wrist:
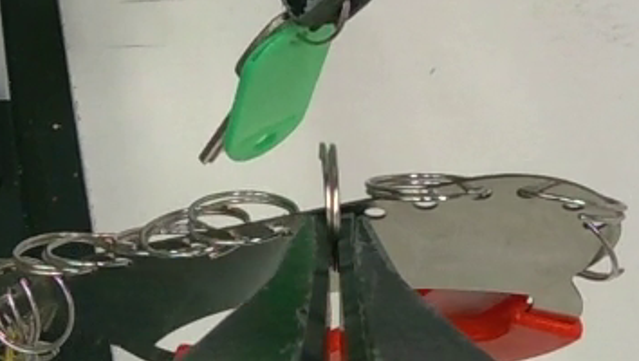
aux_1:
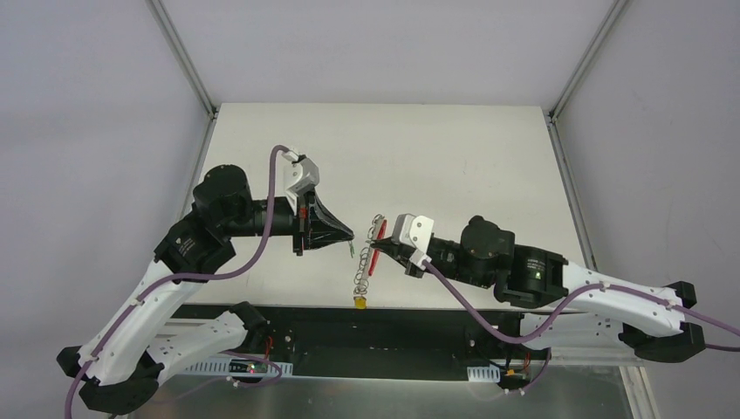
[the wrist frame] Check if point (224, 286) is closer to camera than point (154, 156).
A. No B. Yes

B

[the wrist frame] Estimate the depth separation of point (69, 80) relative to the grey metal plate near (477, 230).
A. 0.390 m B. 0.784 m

A

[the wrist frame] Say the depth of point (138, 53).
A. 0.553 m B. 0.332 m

A

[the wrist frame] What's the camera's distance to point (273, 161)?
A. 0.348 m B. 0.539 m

B

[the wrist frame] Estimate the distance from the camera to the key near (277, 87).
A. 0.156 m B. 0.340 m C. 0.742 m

A

